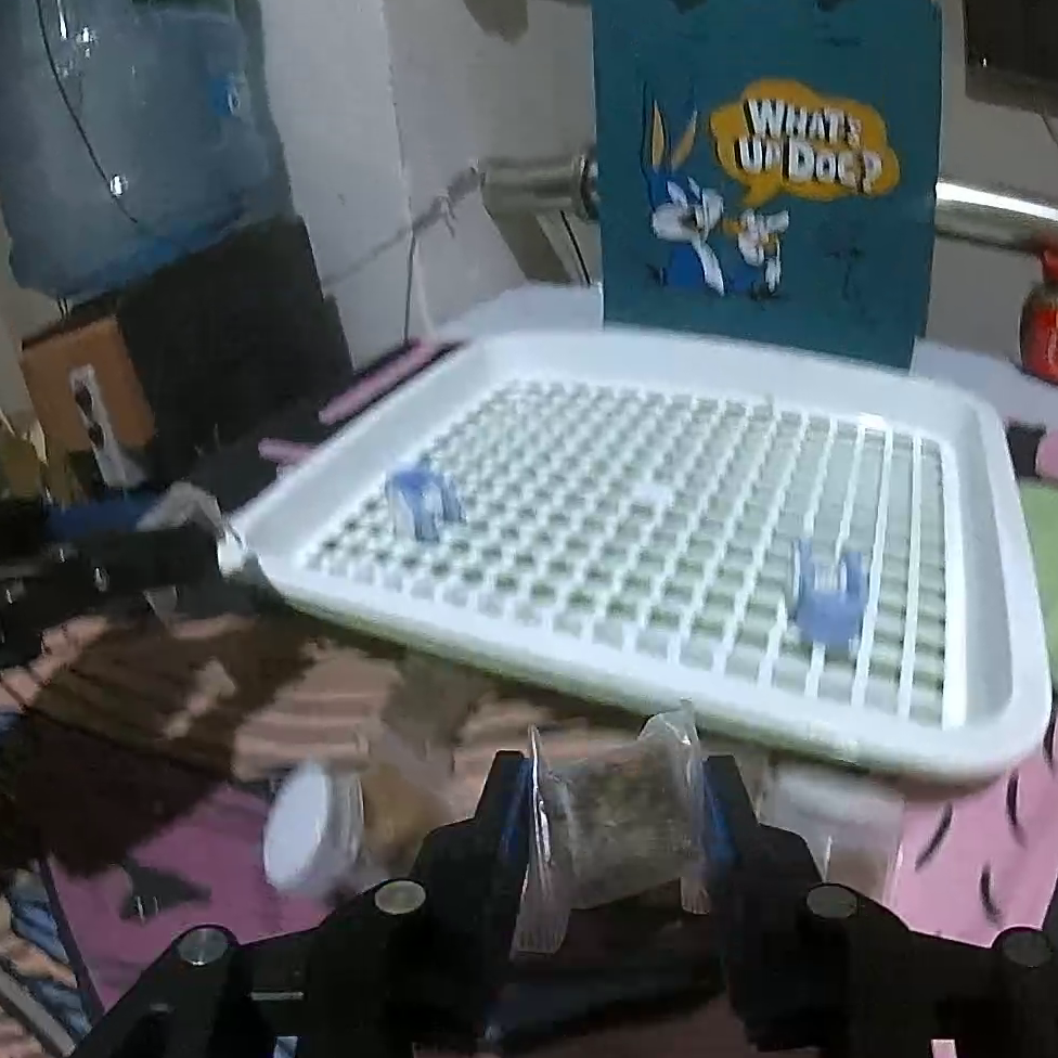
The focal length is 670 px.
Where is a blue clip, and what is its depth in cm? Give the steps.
Position in the image: (824, 609)
Endpoints: (790, 591), (866, 599)
Size in pixels = sqrt((866 - 790)**2 + (599 - 591)**2) = 76 px
Physical size ~ 2.6 cm
Distance from the camera = focal length * physical size / size in pixels = 670 * 2.6 / 76 = 22.9 cm
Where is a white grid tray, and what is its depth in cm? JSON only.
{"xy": [637, 481], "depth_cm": 30.2}
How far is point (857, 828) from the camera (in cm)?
15.1
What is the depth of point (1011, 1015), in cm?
5.4
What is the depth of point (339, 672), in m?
0.239
